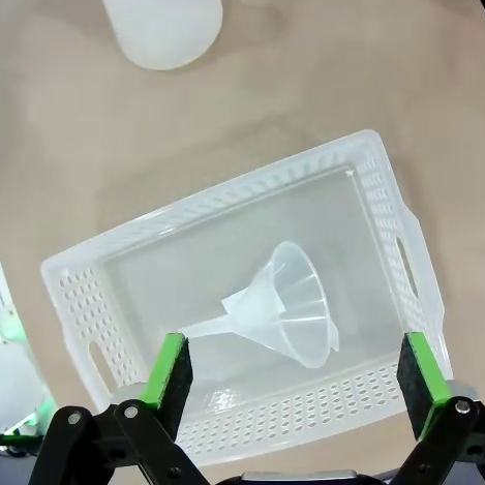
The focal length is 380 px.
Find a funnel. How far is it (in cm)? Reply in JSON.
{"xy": [279, 311], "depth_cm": 34.1}
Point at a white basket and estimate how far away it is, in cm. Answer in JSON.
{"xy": [243, 417], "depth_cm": 33.6}
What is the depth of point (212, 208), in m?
0.313
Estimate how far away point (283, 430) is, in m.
0.292
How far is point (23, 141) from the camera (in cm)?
33.4
